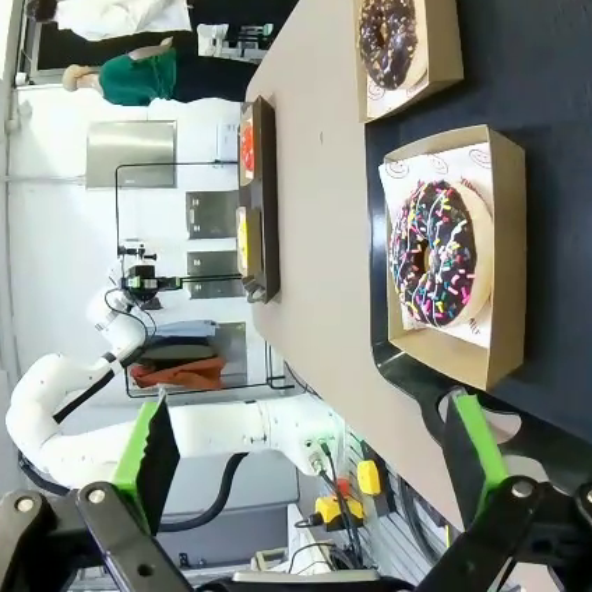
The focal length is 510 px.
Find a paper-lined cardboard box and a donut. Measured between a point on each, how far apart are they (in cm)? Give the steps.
Paper-lined cardboard box: at (478, 365), depth ≈ 27.2 cm
Donut: at (443, 228), depth ≈ 29.1 cm
Offset in the image plane ≈ 8.0 cm
Depth offset = 29.1 - 27.2 = 1.9 cm
Distance = sqrt(offset in the image plane^2 + depth offset^2) = sqrt(8.0^2 + 1.9^2) = 8.2 cm
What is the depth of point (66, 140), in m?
3.688
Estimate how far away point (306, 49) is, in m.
0.674
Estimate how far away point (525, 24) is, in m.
0.249
